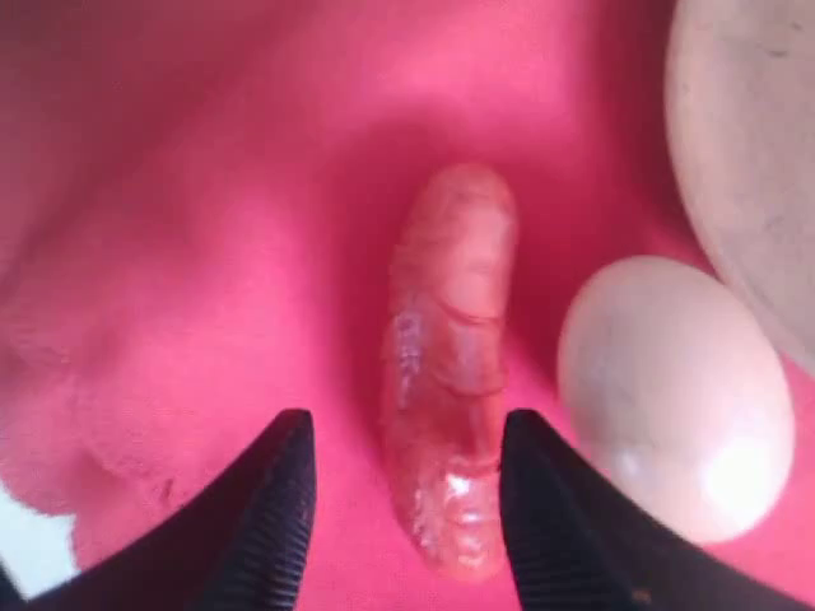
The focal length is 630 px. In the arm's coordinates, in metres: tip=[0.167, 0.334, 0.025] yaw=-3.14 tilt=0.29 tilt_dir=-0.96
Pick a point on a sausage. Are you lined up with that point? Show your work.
Sausage: pixel (447, 318)
Spot straight below the gripper: (424, 425)
Gap right in the image ≈ 0.004 m
Gap up in the image ≈ 0.023 m
Image right, in the arm's axes = (cos(yaw), sin(yaw)) = (cos(-3.14), sin(-3.14)) = (-1.000, -0.002)
Image up, in the arm's axes = (-sin(yaw), cos(yaw)) = (0.002, -1.000)
Move = gap right × image right + gap up × image up = 0.004 × (-1.000, -0.002) + 0.023 × (0.002, -1.000) = (-0.004, -0.023) m
Target = tip + move = (0.167, 0.334) + (-0.004, -0.023) = (0.163, 0.311) m
Distance to move = √((-0.004)² + (-0.023)²) = 0.023 m
Lined up (within 0.02 m)? 0.023 ≥ 0.02, so no
